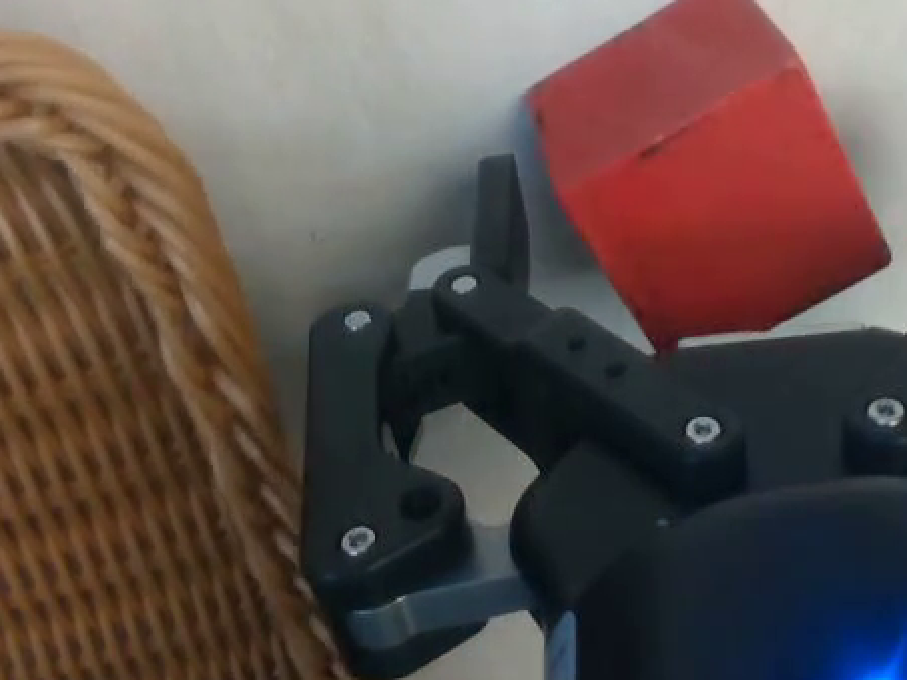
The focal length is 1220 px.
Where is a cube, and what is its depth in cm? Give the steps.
Location: (713, 165)
Opposite edges: (588, 242), (824, 108)
Span in the image = sqrt((824 - 588)**2 + (242 - 108)**2) = 271 px
Physical span ~ 4.7 cm
Depth = focal length * physical span / span in the image = 1220 * 4.7 / 271 = 21.2 cm
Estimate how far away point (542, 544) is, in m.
0.14
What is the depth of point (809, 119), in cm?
21.3
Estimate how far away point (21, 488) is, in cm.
27.0
